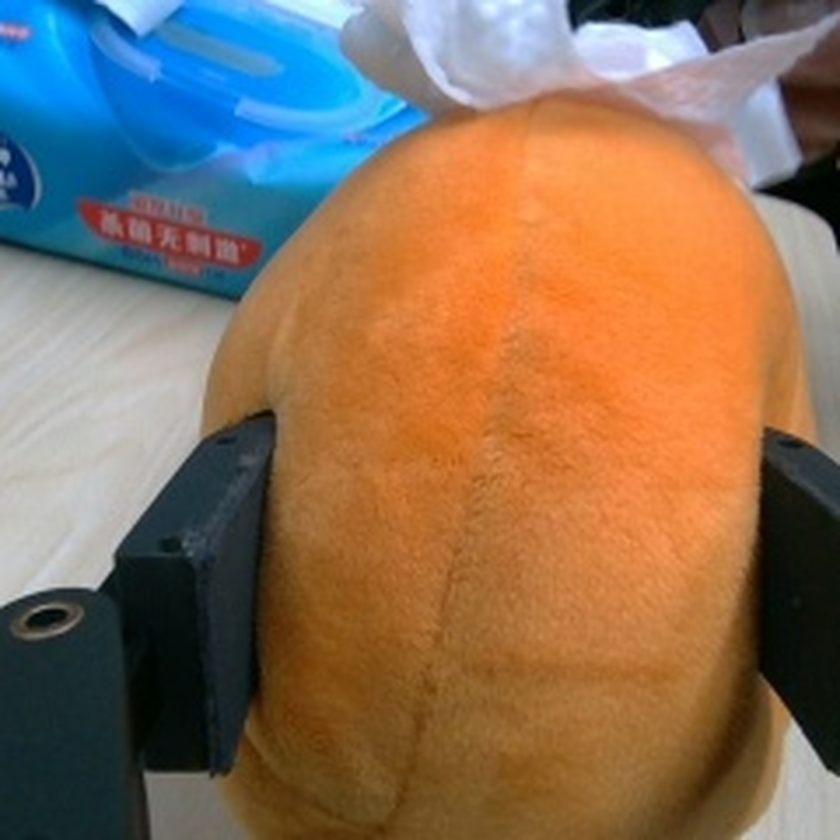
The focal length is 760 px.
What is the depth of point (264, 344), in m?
0.098
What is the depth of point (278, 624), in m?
0.080
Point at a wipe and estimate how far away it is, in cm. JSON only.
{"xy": [463, 54], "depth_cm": 10.0}
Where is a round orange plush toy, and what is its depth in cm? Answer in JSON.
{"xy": [516, 341], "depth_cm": 7.7}
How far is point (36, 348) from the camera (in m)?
0.232
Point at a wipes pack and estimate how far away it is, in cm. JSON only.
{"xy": [113, 148], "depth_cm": 23.3}
